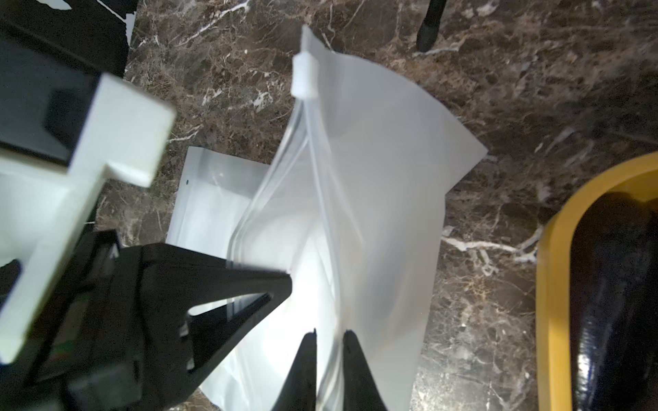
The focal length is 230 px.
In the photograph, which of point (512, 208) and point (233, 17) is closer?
point (512, 208)

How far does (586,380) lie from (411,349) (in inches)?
4.19

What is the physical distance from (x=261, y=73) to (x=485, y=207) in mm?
311

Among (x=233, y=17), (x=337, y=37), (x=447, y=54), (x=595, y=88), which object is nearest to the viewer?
(x=595, y=88)

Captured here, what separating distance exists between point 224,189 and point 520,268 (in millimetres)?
337

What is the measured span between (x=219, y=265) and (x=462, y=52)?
0.266m

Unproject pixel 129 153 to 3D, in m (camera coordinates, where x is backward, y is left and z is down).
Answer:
(-0.075, 0.064, -0.018)

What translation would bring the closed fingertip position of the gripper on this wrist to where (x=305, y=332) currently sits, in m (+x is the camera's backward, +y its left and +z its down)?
(-0.084, 0.016, 0.037)

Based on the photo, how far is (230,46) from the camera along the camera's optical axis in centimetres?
35.4

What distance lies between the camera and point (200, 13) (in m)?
0.395

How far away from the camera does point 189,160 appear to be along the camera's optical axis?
36.6cm

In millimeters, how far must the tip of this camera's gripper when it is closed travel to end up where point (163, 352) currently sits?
70

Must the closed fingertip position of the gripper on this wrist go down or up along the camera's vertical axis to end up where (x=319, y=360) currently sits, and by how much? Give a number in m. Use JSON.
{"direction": "down", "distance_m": 0.054}

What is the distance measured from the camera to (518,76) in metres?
0.196

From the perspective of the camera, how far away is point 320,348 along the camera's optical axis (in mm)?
174

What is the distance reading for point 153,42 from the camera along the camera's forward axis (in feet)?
1.471

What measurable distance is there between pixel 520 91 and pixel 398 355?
0.234 metres

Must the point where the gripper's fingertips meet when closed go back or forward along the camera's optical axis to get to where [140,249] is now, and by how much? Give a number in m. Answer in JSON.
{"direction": "forward", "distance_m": 0.022}

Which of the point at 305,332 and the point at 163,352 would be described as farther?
the point at 305,332

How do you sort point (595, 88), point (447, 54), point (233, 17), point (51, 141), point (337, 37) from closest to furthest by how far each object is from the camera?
1. point (51, 141)
2. point (595, 88)
3. point (447, 54)
4. point (337, 37)
5. point (233, 17)

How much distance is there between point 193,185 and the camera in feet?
1.165

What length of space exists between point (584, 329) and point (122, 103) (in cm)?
25.4

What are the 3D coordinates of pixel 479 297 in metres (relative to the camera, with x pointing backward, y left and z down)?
(-0.191, -0.128, 0.067)

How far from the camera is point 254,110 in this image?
319 millimetres

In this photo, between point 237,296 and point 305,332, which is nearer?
point 237,296

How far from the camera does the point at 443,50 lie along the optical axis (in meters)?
0.223

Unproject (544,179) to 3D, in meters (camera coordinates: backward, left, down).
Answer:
(-0.182, -0.173, -0.023)
